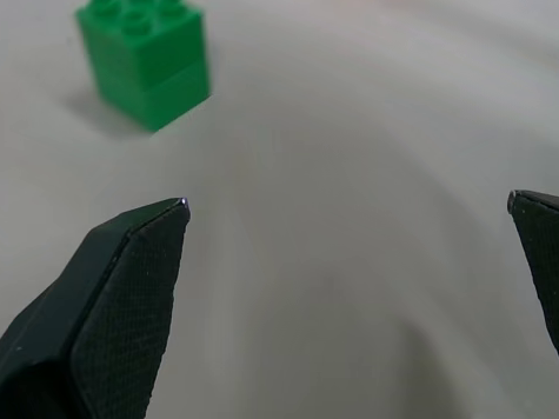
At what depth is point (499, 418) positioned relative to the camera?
0.398ft

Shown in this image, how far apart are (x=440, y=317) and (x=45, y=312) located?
0.110 metres

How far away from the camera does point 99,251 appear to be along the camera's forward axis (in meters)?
0.074

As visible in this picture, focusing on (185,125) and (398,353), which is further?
(185,125)

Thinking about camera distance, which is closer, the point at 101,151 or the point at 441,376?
the point at 441,376

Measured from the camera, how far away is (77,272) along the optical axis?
2.76 inches

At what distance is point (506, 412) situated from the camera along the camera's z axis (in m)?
0.122

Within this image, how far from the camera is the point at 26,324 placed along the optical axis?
0.063m

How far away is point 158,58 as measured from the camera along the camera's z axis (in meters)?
0.166

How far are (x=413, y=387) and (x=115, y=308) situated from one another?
0.090 m

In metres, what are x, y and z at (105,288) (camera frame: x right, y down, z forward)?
(-0.024, 0.011, 0.067)

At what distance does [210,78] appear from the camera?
19.3 centimetres

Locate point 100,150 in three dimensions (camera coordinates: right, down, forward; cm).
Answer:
(-7.0, -2.3, 18.4)

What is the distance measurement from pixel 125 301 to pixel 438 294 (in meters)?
0.102

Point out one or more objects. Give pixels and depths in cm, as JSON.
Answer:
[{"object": "green cube", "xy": [146, 64], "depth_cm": 16.3}]

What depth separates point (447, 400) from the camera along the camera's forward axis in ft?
0.407

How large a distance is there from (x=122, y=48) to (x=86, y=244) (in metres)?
0.105
